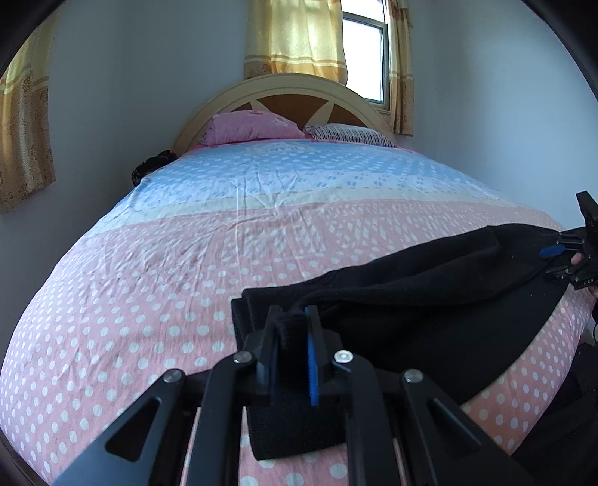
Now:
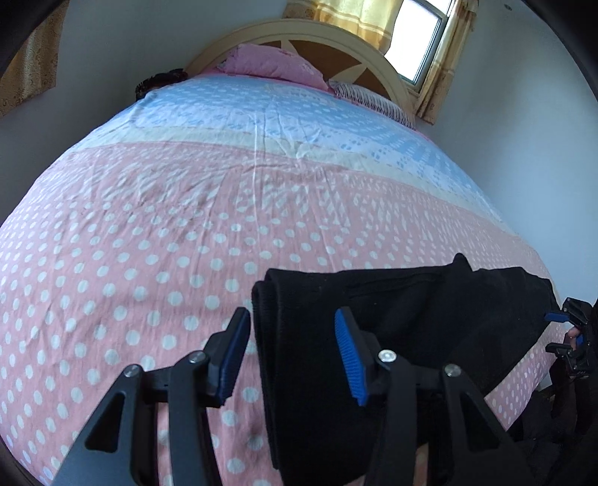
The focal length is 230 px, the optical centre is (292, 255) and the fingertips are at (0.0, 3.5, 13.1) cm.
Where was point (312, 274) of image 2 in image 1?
[279, 287]
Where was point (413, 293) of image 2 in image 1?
[383, 284]
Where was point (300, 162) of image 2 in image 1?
[278, 209]
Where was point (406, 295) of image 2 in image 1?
[374, 286]
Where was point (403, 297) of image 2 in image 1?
[371, 289]
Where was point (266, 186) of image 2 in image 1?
[247, 237]
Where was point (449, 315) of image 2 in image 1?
[433, 297]
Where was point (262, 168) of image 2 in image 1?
[243, 223]
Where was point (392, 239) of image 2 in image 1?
[371, 250]
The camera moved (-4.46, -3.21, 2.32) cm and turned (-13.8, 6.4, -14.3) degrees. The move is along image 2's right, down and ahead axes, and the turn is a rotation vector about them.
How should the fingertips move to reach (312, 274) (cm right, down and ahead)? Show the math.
In image 1: (279, 287)
Lens distortion: small
Without the rotation = (279, 287) rotated by (13.8, -6.4, 14.3) degrees = (252, 224)
Parallax in x = 252 - 312 = -60 px
Pixels from centre = 252 - 292 = -40 px
Depth = (focal length * move right - pixels from centre * move ahead) / parallax = (230 * (-4.46) - (-40) * 2.32) / (-60) = (-1025.8 - (-92.8)) / (-60) = -933 / (-60) = 15.6 cm
Right of the camera = (x - centre x) * depth / focal length = (312 - 292) * 15.6 / 230 = 1.4 cm
Down from the camera = (y - centre y) * depth / focal length = (274 - 255) * 15.6 / 230 = 1.3 cm
Offset = (right, down, depth) - fingertips = (1.4, 1.3, 15.6) - (0.0, 3.5, 13.1) = (1.4, -2.2, 2.5) cm
Between the fingers? no
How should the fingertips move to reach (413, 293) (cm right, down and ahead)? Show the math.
In image 1: (383, 284)
Lens distortion: too large to triangulate
Estimated depth ~ 16.5 cm
Right of the camera ~ 9.8 cm
Down from the camera ~ 3.1 cm
Offset = (right, down, depth) - fingertips = (9.8, 3.1, 16.5) - (0.0, 3.5, 13.1) = (9.8, -0.4, 3.4) cm
Between the fingers? no
